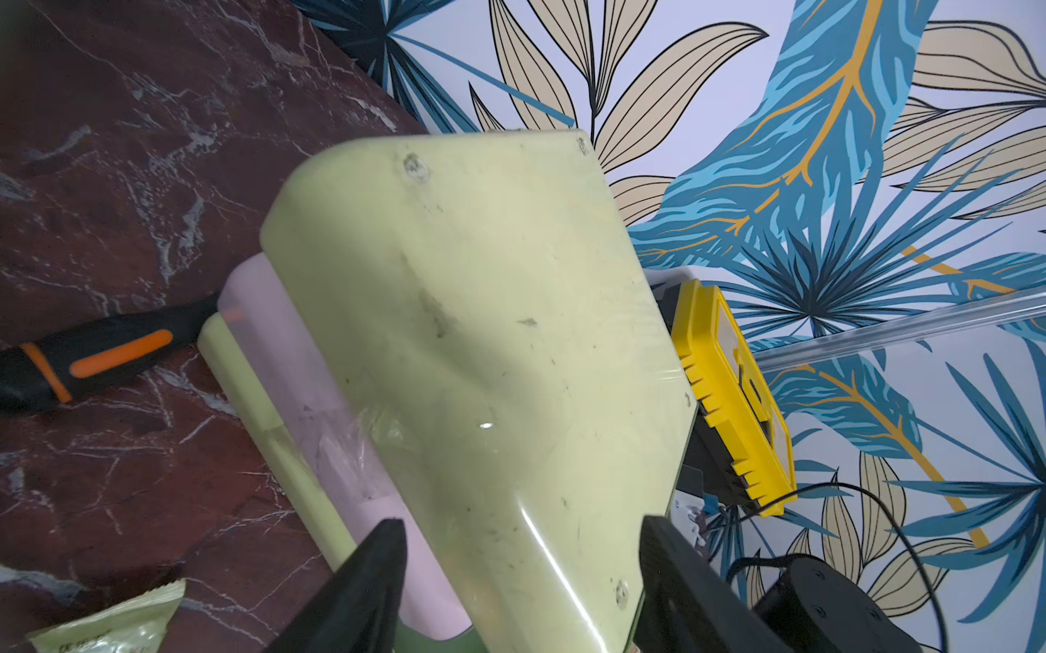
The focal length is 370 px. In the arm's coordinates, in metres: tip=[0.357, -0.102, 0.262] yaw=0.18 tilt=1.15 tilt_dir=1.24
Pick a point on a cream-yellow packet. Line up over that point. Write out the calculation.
Cream-yellow packet: pixel (128, 627)
Spot straight below the gripper: (434, 528)
Gap right in the picture ≈ -0.045 m
Gap up in the picture ≈ -0.045 m
Picture right, in the arm's axes = (cos(yaw), sin(yaw)) = (cos(0.18), sin(0.18)) = (0.984, 0.179)
Picture up, in the arm's axes = (-sin(yaw), cos(yaw)) = (-0.179, 0.984)
Move = gap right · picture right + gap up · picture up = -0.045 · (0.984, 0.179) + (-0.045) · (-0.179, 0.984) = (-0.036, -0.052) m
Goal = tip + move = (0.357, -0.102) + (-0.036, -0.052) = (0.321, -0.154) m
Length of the move = √((-0.036)² + (-0.052)²) = 0.063 m
Lined up before the move (within 0.02 m)? 0.063 ≥ 0.02, so no
